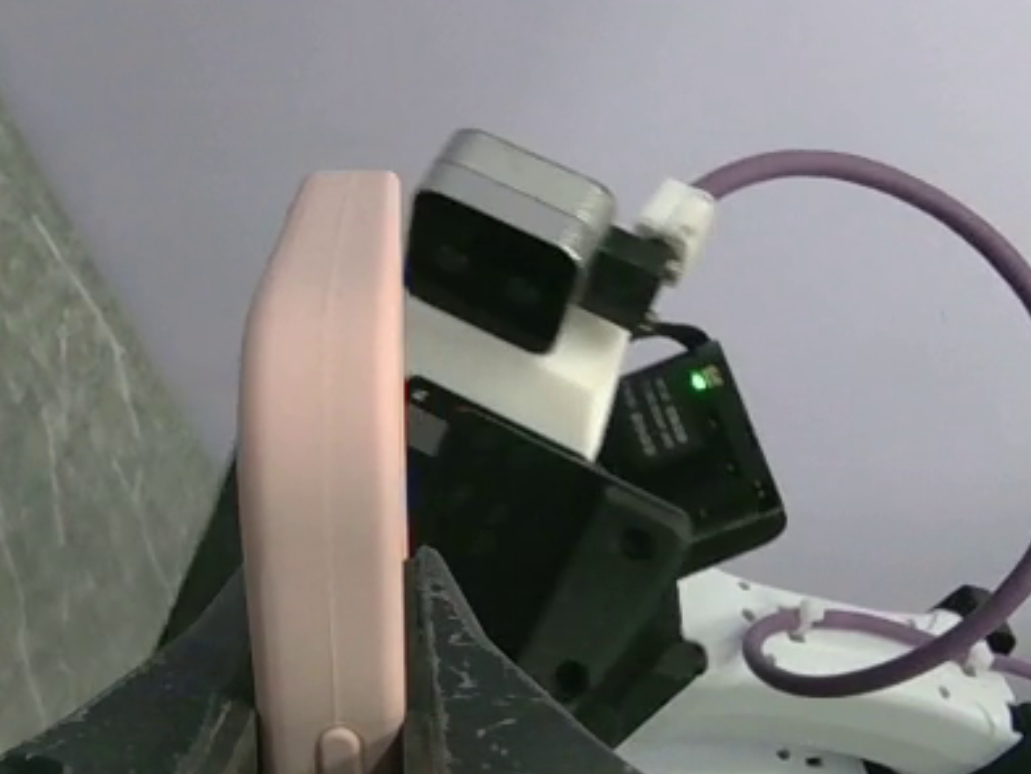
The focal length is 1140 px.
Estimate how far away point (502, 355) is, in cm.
27.3
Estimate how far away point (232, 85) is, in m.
0.736
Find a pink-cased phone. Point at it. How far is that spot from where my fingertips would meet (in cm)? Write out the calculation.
Where the fingertips would meet: at (359, 565), depth ≈ 14.9 cm
Pink-cased phone: at (321, 358), depth ≈ 8.2 cm
Ahead = object depth - fingertip depth = 8.2 - 14.9 = -6.7 cm
Right of the fingertips ≈ 0.0 cm
Down from the fingertips ≈ -2.3 cm
Distance = √(ahead² + right² + down²) = √((-6.7)² + 0.0² + (-2.3)²) = 7.1 cm
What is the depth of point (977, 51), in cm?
67.4
